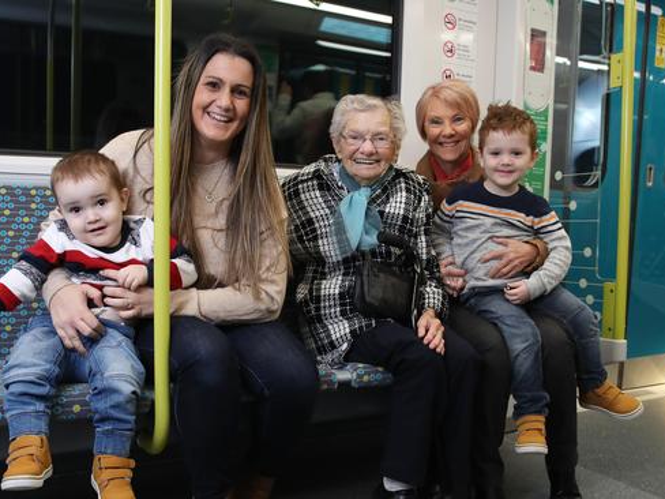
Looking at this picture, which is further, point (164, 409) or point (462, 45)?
point (462, 45)

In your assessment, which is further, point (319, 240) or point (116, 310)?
point (319, 240)

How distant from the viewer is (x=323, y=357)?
2115 mm

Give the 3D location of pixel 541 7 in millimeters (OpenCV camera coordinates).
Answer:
(1028, -1190, 3118)

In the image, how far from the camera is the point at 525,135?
86.9 inches

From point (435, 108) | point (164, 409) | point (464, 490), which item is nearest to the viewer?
point (164, 409)

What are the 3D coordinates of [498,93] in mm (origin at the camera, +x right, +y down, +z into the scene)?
(827, -780, 3165)

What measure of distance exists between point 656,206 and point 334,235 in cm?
284

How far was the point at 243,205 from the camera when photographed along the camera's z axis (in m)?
1.94

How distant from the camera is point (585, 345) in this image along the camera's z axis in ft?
7.33

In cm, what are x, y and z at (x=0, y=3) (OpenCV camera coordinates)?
(-115, -85, 216)

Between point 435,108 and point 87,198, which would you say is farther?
point 435,108

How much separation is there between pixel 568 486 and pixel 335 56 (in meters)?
1.93

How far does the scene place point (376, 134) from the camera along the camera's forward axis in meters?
2.12

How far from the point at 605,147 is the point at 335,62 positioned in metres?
2.00

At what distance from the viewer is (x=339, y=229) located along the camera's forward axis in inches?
83.4

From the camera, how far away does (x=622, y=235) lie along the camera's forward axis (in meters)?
2.38

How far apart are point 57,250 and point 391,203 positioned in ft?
3.57

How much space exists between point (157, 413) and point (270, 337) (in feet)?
1.51

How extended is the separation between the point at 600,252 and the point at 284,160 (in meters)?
2.13

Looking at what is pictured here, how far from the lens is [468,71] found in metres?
3.08

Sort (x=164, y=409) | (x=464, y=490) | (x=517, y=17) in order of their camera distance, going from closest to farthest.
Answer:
(x=164, y=409), (x=464, y=490), (x=517, y=17)

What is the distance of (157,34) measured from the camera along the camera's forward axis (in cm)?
138
